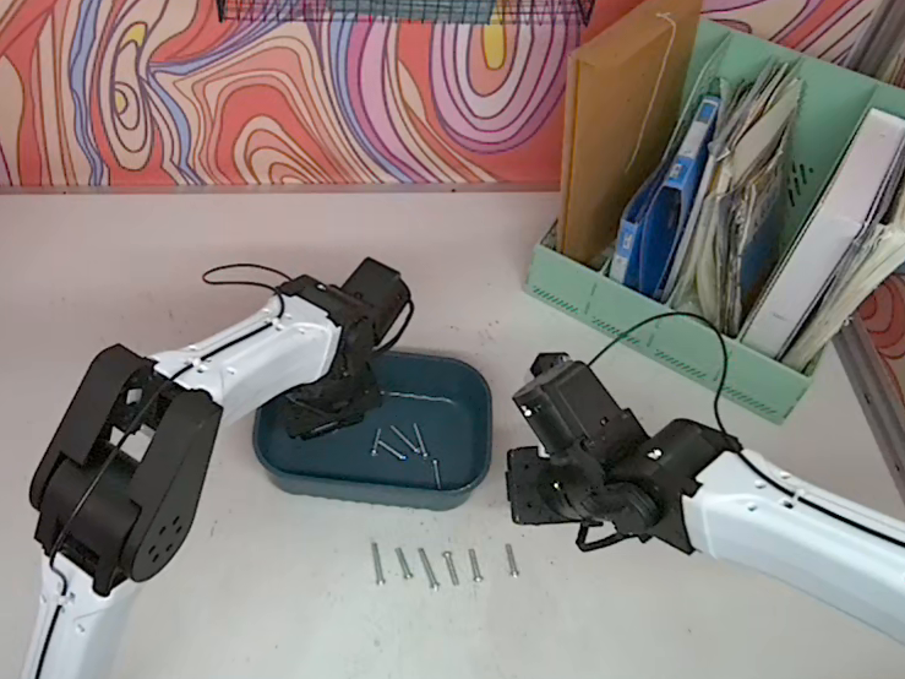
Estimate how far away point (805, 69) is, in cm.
98.4
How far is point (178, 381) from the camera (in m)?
0.582
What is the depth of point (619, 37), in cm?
90.3
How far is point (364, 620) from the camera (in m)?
0.870
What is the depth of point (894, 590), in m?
0.480
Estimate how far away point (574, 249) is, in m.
1.056
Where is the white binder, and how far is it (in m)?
(867, 175), 0.873 m
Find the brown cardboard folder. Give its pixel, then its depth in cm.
(626, 80), 88.9 cm
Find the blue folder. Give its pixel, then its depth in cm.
(650, 234), 100.2 cm
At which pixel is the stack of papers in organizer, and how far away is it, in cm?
(754, 107), 94.8 cm
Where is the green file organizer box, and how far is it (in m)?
(742, 211), 0.911 m
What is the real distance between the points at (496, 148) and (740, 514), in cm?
73.5
